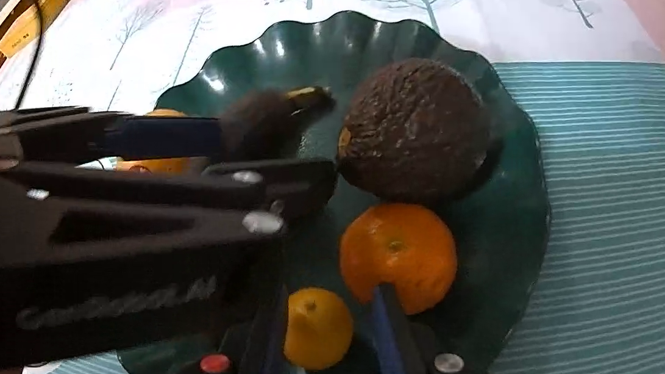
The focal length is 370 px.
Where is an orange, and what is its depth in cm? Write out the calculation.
Location: (398, 257)
Opposite edges: (339, 258), (457, 258)
Size in pixels = 457 - 339 = 118 px
Physical size ~ 4.4 cm
Distance = focal length * physical size / size in pixels = 370 * 4.4 / 118 = 13.8 cm
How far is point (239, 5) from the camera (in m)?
0.304
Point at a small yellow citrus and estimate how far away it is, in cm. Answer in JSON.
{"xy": [318, 328], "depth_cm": 12.0}
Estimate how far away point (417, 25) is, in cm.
19.1
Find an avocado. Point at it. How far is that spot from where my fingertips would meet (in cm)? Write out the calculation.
Where the fingertips would meet: pixel (332, 298), depth ~ 12.9 cm
Avocado: pixel (413, 135), depth ~ 12.3 cm
Ahead = object depth - fingertip depth = 12.3 - 12.9 = -0.6 cm
Right of the fingertips ~ 2.7 cm
Down from the fingertips ~ -5.7 cm
Total distance = sqrt(ahead**2 + right**2 + down**2) = sqrt((-0.6)**2 + 2.7**2 + (-5.7)**2) = 6.3 cm
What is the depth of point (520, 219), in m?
0.136
